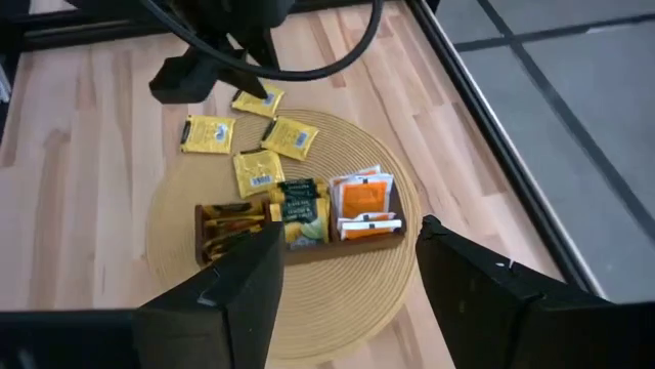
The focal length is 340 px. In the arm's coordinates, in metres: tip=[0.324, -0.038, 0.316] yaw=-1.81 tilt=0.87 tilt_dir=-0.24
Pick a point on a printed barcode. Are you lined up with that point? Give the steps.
Printed barcode: at (262, 180)
Spot straight below the gripper: (336, 333)
Offset right in the image: about -0.102 m
Offset up in the image: about 0.198 m
Image right, in the arm's axes = (cos(yaw), sin(yaw)) = (cos(-1.81), sin(-1.81)) = (-0.237, -0.972)
Image up, in the arm's axes = (-sin(yaw), cos(yaw)) = (0.972, -0.237)
Move = offset right * image right + offset up * image up = -0.102 * (-0.237, -0.972) + 0.198 * (0.972, -0.237) = (0.217, 0.052) m
Target = tip + move = (0.324, -0.038) + (0.217, 0.052) = (0.541, 0.014) m
Length of the move = sqrt(0.217^2 + 0.052^2) = 0.223 m
Lined up (within 0.02 m)? 0.223 >= 0.02, so no
